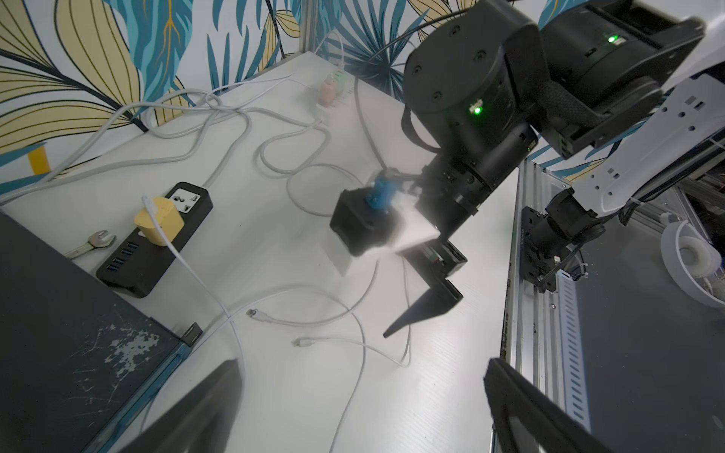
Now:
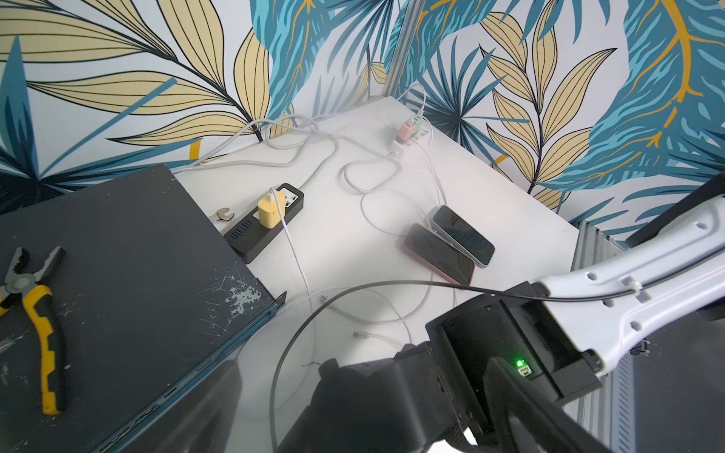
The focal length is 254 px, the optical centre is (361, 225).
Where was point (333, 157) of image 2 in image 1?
[245, 136]
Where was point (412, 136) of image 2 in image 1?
[337, 96]
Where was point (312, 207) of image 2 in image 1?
[225, 204]
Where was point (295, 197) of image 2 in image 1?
[196, 197]
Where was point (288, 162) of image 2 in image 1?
[186, 153]
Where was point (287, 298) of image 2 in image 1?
[205, 325]
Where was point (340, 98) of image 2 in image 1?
[245, 61]
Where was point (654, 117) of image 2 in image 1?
hidden
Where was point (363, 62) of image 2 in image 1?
[263, 12]
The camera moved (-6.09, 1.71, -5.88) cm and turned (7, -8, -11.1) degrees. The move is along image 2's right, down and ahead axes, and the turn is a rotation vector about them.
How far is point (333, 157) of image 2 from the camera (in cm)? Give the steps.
Match in image 1: (245, 136)
Lens distortion: small
Corrected for the turn = (245, 136) rotated by (-7, 8, 11.1) degrees = (303, 157)
Shift in x = 303 − 333 = -30 px
Pixels from centre = 303 − 361 = -58 px
Depth = (focal length × move right − pixels from centre × move ahead) ÷ shift = (254 × (-6.09) − (-58) × (-5.88)) ÷ (-30) = (-1546.86 − 341.04) ÷ (-30) = -1887.9 ÷ (-30) = 62.9 cm
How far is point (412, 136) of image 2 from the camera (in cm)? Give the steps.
Match in image 1: (337, 96)
Lens distortion: small, but non-square pixels can throw off triangulation
Estimated depth ≈ 70.7 cm
